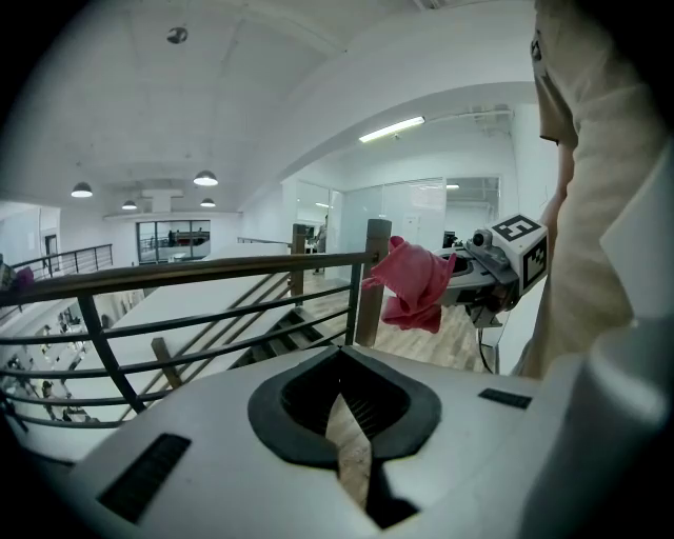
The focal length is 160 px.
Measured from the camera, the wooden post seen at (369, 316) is 1.36 metres away.
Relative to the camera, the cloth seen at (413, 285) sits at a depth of 0.14 metres.
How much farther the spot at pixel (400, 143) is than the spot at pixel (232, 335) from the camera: 0.86 metres.
